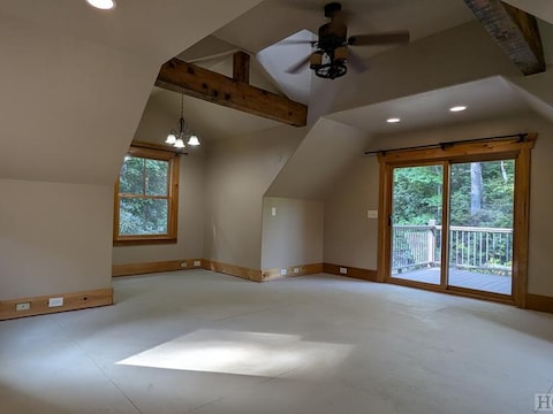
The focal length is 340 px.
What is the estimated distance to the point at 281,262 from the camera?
587 centimetres

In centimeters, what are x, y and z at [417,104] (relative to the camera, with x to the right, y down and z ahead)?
(167, -124, 424)

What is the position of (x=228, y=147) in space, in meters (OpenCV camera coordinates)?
(-0.90, -1.09, 6.13)

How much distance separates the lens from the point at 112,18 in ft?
6.84

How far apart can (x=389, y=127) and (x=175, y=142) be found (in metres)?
3.25

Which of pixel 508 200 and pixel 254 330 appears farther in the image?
pixel 508 200

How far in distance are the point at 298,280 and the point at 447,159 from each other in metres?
2.94

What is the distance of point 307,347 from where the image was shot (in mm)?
2870

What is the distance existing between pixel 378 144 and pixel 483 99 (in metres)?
1.90

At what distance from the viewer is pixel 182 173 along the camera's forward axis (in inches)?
246

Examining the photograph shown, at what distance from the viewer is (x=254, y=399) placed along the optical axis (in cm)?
203

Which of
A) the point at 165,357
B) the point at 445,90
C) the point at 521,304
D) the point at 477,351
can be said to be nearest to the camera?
the point at 165,357

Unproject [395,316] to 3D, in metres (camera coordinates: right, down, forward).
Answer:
(1.31, 1.23, 3.90)

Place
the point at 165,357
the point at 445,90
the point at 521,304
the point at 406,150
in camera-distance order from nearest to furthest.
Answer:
the point at 165,357 < the point at 445,90 < the point at 521,304 < the point at 406,150

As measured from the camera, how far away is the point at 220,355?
8.48 ft

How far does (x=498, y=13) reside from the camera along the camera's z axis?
2388 millimetres

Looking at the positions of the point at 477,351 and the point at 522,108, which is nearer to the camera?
the point at 477,351

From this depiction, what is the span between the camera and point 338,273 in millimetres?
6388

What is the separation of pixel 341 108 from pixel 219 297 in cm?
295

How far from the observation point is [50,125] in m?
2.83

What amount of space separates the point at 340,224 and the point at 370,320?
281cm

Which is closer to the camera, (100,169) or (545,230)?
(100,169)

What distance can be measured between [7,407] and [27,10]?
7.81 ft
